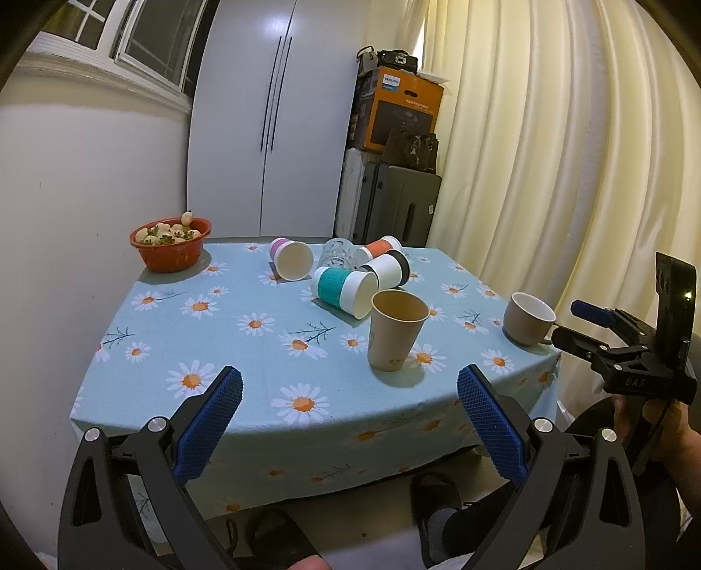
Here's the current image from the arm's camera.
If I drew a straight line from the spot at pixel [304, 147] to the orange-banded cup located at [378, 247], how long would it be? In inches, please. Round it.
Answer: I get 51 inches.
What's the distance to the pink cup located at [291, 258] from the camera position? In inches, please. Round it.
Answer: I'd estimate 19 inches.
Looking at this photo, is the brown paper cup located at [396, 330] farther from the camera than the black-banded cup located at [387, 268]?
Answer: No.
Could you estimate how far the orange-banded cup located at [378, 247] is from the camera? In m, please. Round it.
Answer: The orange-banded cup located at [378, 247] sits about 0.57 metres away.
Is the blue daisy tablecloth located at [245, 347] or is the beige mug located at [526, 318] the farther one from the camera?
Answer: The beige mug, it's more distant.
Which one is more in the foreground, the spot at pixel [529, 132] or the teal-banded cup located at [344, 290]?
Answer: The teal-banded cup located at [344, 290] is the nearer one.
